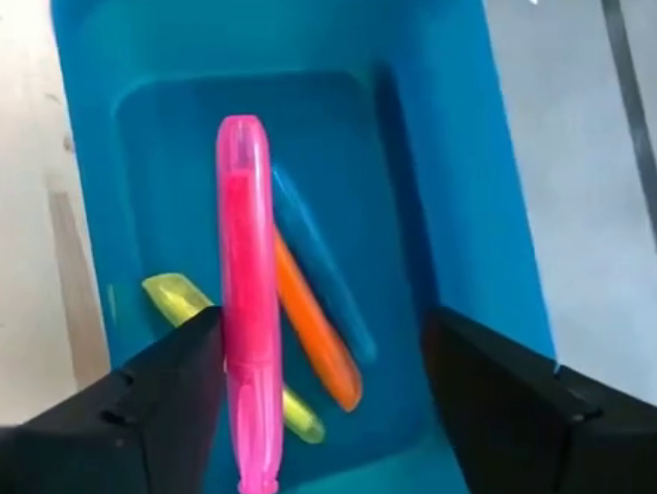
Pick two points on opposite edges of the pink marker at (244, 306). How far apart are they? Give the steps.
Real size: about 1.3 cm
Opposite edges: (223, 307), (279, 305)
Size in the image = sqrt((279 - 223)^2 + (307 - 305)^2) = 56 px
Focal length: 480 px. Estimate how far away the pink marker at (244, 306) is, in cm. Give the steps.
Distance from the camera = focal length * real size / size in the image = 480 * 1.3 / 56 = 11.1 cm
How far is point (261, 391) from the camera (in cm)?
10.6
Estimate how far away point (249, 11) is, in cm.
16.1
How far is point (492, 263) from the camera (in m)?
0.161
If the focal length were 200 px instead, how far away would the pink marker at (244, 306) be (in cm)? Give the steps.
Distance from the camera = focal length * real size / size in the image = 200 * 1.3 / 56 = 4.6 cm
